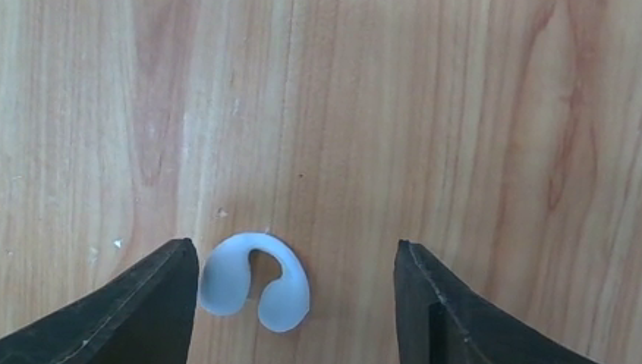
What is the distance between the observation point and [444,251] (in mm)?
156

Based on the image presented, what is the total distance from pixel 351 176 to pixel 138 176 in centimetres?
5.5

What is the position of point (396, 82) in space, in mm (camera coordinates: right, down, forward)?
(18, -23, 148)

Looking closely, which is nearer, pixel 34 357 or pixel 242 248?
pixel 34 357

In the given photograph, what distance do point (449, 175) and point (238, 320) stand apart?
0.221 feet

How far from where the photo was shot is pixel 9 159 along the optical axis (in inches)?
6.56

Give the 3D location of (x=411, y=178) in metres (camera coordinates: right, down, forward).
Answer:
(0.022, -0.001, 0.153)

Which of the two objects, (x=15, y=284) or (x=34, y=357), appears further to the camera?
(x=15, y=284)

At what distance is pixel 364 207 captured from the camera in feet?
0.512

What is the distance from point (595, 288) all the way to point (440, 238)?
39mm

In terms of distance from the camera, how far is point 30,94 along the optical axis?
16.2 centimetres

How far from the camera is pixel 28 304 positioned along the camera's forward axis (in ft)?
0.575

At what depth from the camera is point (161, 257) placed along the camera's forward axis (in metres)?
0.134

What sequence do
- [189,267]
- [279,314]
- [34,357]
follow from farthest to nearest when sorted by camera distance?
1. [279,314]
2. [189,267]
3. [34,357]

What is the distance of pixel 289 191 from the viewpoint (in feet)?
0.517

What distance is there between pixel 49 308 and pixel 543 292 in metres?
0.133

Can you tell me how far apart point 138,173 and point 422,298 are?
0.089m

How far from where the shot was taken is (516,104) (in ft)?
0.479

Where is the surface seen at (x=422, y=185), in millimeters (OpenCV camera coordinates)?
(25, 1, 153)

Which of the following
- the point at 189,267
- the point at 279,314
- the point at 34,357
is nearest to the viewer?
the point at 34,357

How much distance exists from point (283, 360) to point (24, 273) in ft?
0.250

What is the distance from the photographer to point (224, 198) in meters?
0.160

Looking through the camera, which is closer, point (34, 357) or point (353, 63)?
point (34, 357)
